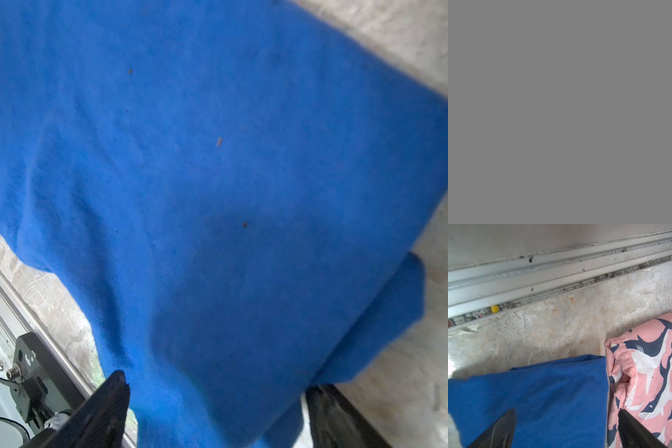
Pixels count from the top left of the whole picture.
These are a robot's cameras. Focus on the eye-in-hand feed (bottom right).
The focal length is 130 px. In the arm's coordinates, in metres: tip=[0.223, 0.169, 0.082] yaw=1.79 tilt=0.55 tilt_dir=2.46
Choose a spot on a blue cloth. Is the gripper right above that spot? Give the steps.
Blue cloth: at (539, 398)
Spot straight below the gripper: (547, 386)
Offset right in the picture ≈ -0.009 m
Offset up in the picture ≈ -0.012 m
Picture right, in the arm's axes = (cos(yaw), sin(yaw)) = (cos(1.79), sin(1.79)) = (-0.217, 0.976)
Picture up, in the arm's axes = (-sin(yaw), cos(yaw)) = (-0.976, -0.217)
Move = offset right * picture right + offset up * picture up = -0.009 * (-0.217, 0.976) + (-0.012) * (-0.976, -0.217) = (0.014, -0.006) m
Goal = tip + move = (0.223, 0.169) + (0.014, -0.006) = (0.237, 0.163) m
Length of the move = sqrt(0.014^2 + (-0.006)^2) = 0.015 m
Lined up (within 0.02 m)? 0.015 < 0.02, so yes
